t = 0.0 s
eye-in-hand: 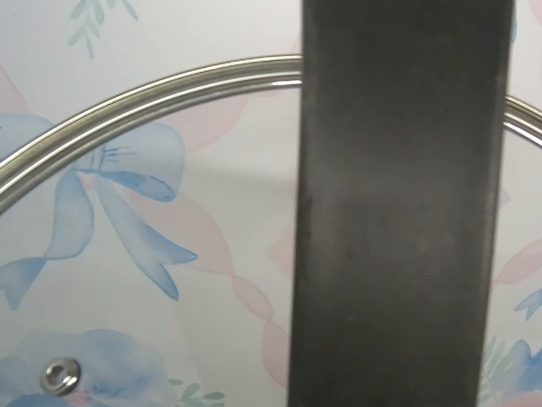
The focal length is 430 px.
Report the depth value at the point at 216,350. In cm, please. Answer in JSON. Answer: {"value_cm": 46.6}
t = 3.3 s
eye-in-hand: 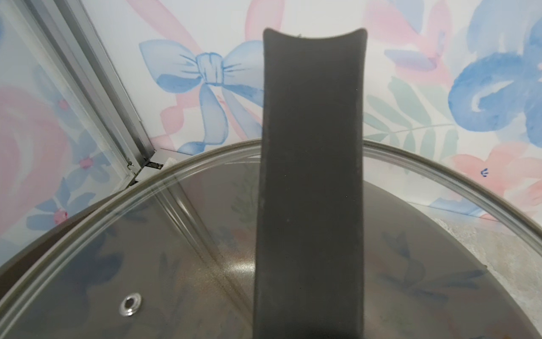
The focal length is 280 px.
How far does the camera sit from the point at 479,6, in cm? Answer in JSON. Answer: {"value_cm": 17.1}
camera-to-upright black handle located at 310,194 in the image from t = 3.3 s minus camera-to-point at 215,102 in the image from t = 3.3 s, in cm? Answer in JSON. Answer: {"value_cm": -21.2}
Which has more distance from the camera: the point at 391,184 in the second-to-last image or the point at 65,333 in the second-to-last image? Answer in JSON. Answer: {"value": "point at 65,333 in the second-to-last image"}
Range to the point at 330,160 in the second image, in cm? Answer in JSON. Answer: {"value_cm": 9.4}
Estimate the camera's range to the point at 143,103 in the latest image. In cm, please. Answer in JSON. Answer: {"value_cm": 34.1}
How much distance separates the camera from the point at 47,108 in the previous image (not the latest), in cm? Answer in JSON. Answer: {"value_cm": 38.5}
